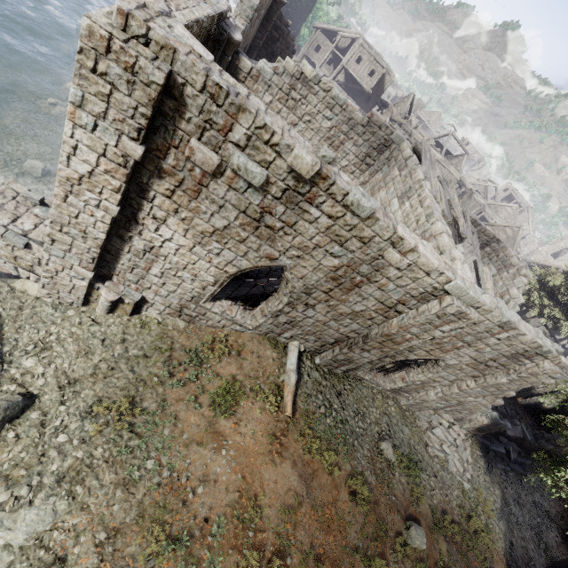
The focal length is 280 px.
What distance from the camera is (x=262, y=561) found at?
6500mm

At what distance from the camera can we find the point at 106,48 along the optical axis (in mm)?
4508

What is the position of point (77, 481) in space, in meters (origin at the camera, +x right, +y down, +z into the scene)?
(-5.00, 4.78, 6.88)

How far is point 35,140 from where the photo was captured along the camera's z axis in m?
14.7

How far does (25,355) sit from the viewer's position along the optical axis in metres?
8.33

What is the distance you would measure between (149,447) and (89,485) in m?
1.42

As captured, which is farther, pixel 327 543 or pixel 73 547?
pixel 327 543

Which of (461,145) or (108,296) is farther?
(461,145)

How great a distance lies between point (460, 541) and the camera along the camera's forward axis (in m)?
10.5

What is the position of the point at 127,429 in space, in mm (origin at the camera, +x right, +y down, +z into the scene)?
(-4283, 3968, 7766)

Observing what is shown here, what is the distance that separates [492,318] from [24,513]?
42.5ft

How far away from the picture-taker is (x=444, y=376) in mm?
11812

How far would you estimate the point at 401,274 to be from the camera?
775cm

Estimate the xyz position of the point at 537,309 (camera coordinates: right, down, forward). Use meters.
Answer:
(20.95, 2.09, 23.48)

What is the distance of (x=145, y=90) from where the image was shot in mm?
4879

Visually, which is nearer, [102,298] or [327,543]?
[327,543]

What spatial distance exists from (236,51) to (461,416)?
20.8m

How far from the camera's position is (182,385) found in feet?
28.7

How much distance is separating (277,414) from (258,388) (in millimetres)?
994

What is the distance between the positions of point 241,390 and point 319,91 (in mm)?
13212

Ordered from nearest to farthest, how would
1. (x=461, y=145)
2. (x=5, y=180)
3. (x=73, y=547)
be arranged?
(x=73, y=547)
(x=5, y=180)
(x=461, y=145)

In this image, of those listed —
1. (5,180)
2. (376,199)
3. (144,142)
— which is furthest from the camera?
(376,199)

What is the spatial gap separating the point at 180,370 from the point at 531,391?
22668 millimetres
